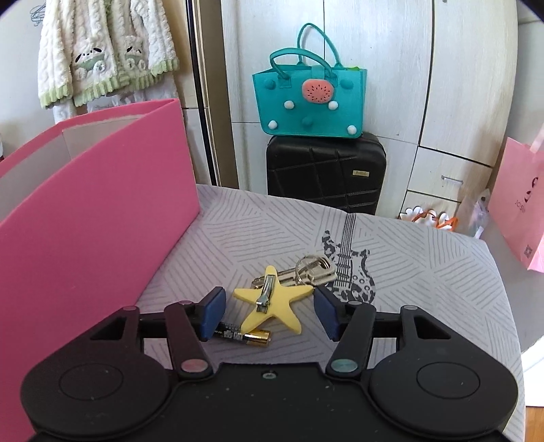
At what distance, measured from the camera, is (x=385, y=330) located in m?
0.082

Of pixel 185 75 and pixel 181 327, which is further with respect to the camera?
pixel 185 75

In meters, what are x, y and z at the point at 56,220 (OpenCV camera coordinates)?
(-0.101, -0.007, 0.089)

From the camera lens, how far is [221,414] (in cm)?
4.2

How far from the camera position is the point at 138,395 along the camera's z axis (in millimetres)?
42

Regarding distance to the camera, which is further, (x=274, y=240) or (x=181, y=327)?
(x=274, y=240)

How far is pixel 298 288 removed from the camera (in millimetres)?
163

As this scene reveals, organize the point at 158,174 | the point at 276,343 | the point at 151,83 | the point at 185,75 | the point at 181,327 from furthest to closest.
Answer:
the point at 185,75, the point at 151,83, the point at 158,174, the point at 276,343, the point at 181,327

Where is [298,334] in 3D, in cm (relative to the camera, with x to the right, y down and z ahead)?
(1.8, 5.9, 14.4)

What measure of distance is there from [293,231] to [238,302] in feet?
0.260

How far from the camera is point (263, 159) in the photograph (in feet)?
3.258

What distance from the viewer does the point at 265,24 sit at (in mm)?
619

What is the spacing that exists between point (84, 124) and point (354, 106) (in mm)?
625

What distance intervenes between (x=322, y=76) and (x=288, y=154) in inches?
9.62

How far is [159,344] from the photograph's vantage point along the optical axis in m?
0.129

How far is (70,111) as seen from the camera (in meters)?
0.608

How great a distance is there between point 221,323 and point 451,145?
0.953 m

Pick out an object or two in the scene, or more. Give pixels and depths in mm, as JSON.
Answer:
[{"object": "yellow star clip", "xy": [272, 301], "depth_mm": 154}, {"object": "patterned cloth", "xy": [425, 272], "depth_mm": 170}]
